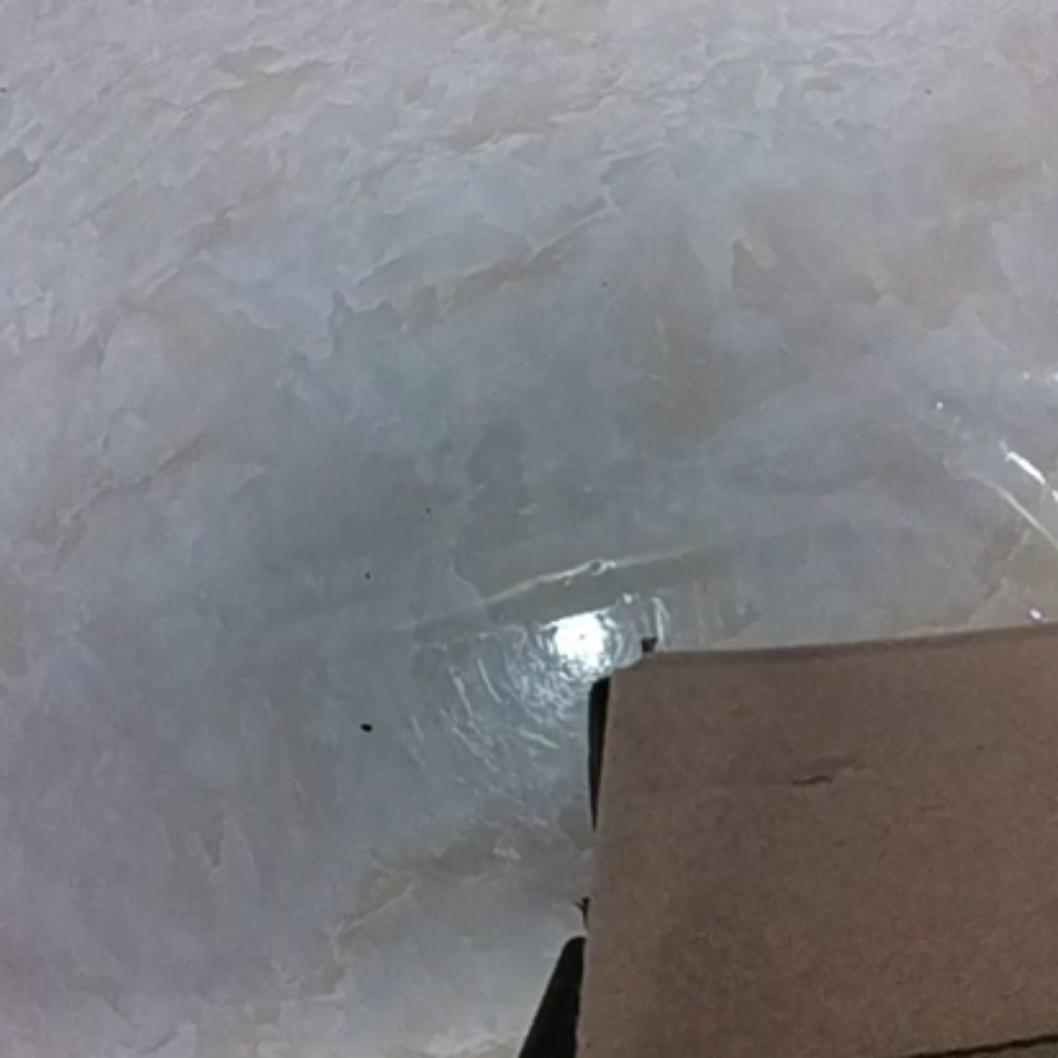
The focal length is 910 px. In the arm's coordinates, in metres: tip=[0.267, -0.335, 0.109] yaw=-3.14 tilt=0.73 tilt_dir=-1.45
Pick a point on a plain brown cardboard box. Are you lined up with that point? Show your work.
Plain brown cardboard box: at (1041, 871)
Spot straight below the gripper: (663, 867)
Offset right in the image ≈ 0.038 m
Offset up in the image ≈ 0.013 m
Image right, in the arm's axes = (cos(yaw), sin(yaw)) = (cos(-3.14), sin(-3.14)) = (-1.000, -0.002)
Image up, in the arm's axes = (-sin(yaw), cos(yaw)) = (0.002, -1.000)
Move = offset right × image right + offset up × image up = 0.038 × (-1.000, -0.002) + 0.013 × (0.002, -1.000) = (-0.038, -0.013) m
Goal = tip + move = (0.267, -0.335) + (-0.038, -0.013) = (0.229, -0.348) m
Distance to move = √((-0.038)² + (-0.013)²) = 0.040 m
Lined up (within 0.02 m)? 0.040 ≥ 0.02, so no
